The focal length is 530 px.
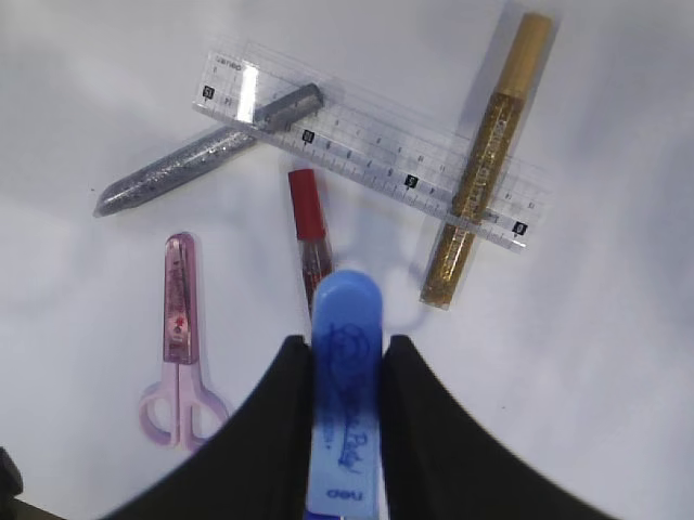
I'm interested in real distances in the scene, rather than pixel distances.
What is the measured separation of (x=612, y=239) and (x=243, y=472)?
0.689 feet

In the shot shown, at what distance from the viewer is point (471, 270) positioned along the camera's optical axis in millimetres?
248

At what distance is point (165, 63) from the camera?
10.16 inches

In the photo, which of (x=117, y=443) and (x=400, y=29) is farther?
(x=117, y=443)

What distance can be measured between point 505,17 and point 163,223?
19.0 cm

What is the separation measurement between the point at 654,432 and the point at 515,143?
5.83 inches

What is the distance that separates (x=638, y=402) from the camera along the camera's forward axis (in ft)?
0.804

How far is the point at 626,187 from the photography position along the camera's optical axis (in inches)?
8.94

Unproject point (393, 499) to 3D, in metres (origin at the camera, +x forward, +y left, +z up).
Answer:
(0.101, -0.008, -0.049)

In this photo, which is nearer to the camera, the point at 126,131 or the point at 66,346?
the point at 126,131

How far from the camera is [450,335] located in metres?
0.257

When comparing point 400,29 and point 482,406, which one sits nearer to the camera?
point 400,29

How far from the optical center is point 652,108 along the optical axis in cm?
21.9

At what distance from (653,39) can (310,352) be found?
19.6 cm

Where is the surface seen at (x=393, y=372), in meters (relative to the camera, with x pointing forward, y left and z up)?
(0.098, -0.008, -0.024)

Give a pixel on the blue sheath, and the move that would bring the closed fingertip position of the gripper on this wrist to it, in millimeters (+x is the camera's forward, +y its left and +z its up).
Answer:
[347, 390], offset (-12, -1, -5)

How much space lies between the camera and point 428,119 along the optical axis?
9.33 inches

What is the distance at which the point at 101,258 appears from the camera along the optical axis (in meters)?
0.290
